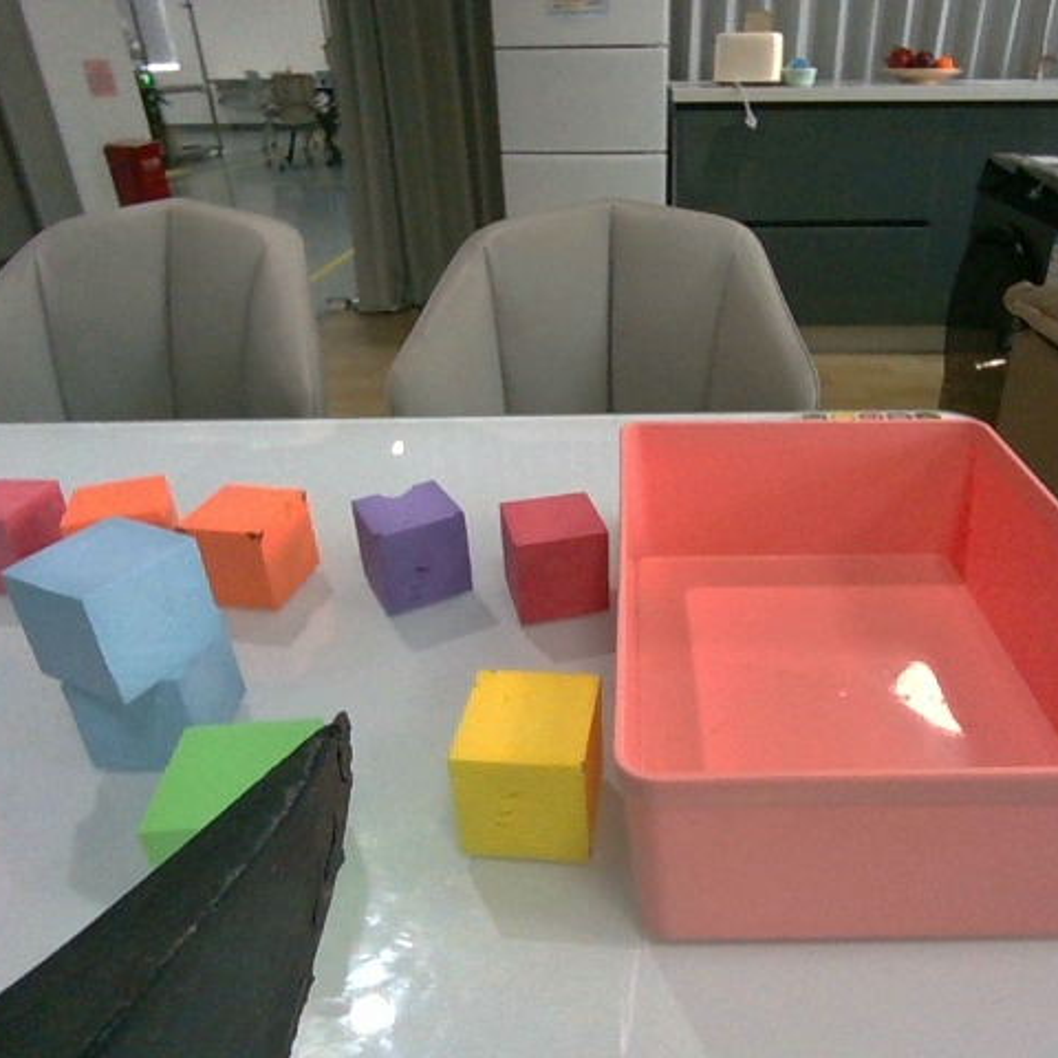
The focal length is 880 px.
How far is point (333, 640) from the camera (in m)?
0.562
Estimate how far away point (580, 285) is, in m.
1.055
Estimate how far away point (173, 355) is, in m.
1.057
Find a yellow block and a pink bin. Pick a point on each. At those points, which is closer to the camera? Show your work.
Yellow block: pixel (530, 761), depth ≈ 37.3 cm
Pink bin: pixel (937, 827), depth ≈ 32.1 cm
Depths: 32.1 < 37.3
Closer: pink bin
